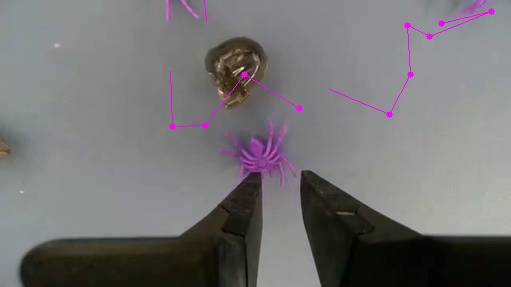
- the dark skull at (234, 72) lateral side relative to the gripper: Left.
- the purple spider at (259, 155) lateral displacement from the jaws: 0.8 centimeters to the left.
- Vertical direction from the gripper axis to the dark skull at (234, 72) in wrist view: Up.
